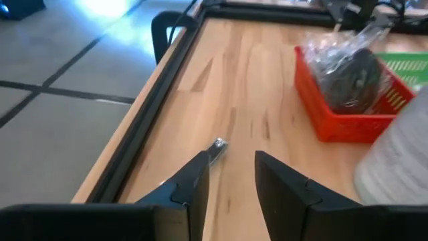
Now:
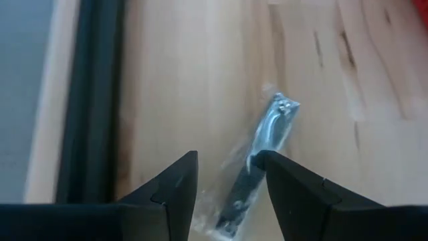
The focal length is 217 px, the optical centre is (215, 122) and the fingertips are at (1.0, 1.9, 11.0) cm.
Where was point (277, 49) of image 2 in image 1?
[230, 126]
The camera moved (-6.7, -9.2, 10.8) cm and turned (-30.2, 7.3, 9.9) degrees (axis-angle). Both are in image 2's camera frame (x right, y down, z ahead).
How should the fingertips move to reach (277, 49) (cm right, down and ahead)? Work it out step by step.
In image 1: (230, 126)
Lens distortion: small
Without the rotation = (230, 126) rotated by (30.2, -7.3, -9.9) degrees = (191, 1)
Parallax in x = 191 − 277 = -86 px
Pixels from centre = 191 − 215 = -24 px
Depth = (focal length × move right − pixels from centre × move ahead) ÷ parallax = (217 × (-6.7) − (-24) × 10.8) ÷ (-86) = (-1453.9 − (-259.2)) ÷ (-86) = -1194.7 ÷ (-86) = 13.9 cm
Right of the camera = (x − centre x) × depth ÷ focal length = (277 − 215) × 13.9 ÷ 217 = 4.0 cm
Down from the camera = (y − centre y) × depth ÷ focal length = (49 − 122) × 13.9 ÷ 217 = -4.7 cm
From the fingertips = (right, down, depth) − fingertips = (4.0, -4.7, 13.9) − (1.0, 1.9, 11.0) = (3.0, -6.6, 2.9) cm
Is that point where the fingertips would close? no
